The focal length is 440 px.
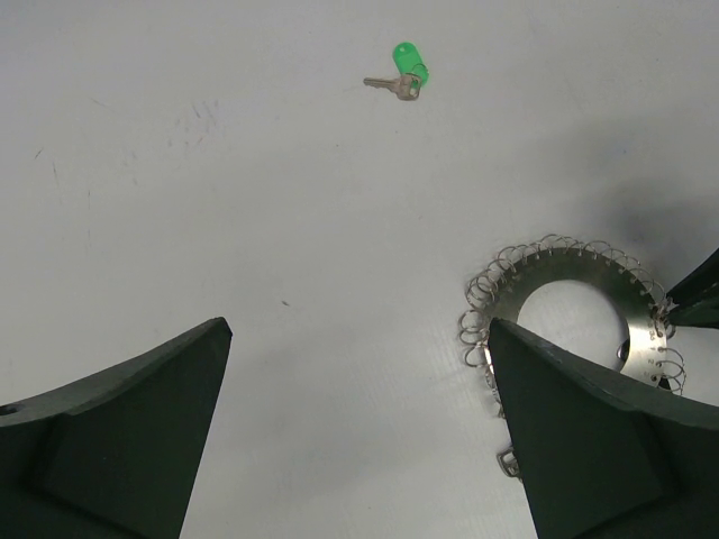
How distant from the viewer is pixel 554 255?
35.5 cm

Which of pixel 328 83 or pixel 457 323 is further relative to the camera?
pixel 328 83

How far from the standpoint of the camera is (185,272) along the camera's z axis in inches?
15.09

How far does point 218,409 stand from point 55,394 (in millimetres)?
291

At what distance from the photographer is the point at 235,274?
0.379 metres

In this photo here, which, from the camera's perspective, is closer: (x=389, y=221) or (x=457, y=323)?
(x=457, y=323)

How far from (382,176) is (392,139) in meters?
0.037

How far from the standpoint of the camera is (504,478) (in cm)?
32.8

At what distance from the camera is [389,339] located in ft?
1.170

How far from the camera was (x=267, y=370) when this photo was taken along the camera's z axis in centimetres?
36.0

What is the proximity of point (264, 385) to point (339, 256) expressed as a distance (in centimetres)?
12.3

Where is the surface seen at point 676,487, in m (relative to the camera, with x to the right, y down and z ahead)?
(0.044, 0.030, 0.061)

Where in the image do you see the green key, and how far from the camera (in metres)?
(407, 70), 0.403 metres

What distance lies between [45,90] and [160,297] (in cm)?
25.7

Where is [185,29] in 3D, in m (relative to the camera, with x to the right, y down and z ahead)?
(-0.177, -0.248, 0.438)

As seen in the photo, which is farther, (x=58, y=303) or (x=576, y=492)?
(x=58, y=303)

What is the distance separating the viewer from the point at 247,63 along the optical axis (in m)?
0.423

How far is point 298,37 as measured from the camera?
425 mm
